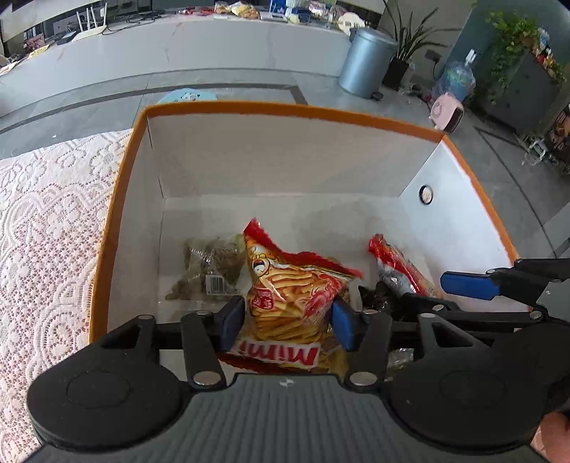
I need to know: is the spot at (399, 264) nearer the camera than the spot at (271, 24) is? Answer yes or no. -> Yes.
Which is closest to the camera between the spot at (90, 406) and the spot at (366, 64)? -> spot at (90, 406)
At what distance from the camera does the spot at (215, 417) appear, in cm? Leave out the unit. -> 4.7
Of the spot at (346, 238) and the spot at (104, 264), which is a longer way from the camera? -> spot at (346, 238)
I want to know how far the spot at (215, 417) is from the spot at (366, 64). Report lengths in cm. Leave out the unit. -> 154.4
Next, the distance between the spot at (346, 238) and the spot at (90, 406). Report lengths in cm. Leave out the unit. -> 26.3
